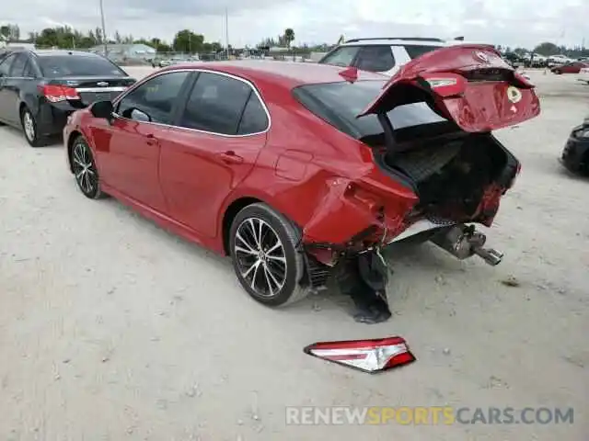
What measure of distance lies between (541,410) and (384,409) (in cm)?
82

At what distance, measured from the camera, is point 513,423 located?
2.59m

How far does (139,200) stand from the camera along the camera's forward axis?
472 cm

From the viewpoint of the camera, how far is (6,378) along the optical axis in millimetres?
2826

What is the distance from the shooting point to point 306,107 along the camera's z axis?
10.8 ft

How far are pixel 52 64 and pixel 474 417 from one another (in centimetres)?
854

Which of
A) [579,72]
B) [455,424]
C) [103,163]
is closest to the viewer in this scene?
[455,424]

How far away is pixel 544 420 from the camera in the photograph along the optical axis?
262 cm

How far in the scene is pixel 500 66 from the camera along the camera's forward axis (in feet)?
10.2

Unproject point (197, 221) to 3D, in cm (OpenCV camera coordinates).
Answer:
(-76, 1, 399)

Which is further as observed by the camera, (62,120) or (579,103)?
(579,103)

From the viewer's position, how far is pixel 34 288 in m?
3.78

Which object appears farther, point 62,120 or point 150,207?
point 62,120

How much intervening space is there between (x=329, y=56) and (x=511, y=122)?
723 centimetres

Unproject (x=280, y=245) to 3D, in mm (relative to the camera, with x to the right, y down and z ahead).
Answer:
(-93, 166, 3352)

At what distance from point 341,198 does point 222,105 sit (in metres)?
1.42

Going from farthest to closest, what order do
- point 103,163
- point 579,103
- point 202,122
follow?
point 579,103, point 103,163, point 202,122

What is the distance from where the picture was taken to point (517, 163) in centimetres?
383

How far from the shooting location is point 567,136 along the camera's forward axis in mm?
10422

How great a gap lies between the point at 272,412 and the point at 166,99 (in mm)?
2822

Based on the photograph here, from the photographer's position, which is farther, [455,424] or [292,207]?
[292,207]

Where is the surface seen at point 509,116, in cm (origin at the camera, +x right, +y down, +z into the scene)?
(131, -64, 312)

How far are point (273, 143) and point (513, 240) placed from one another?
107 inches
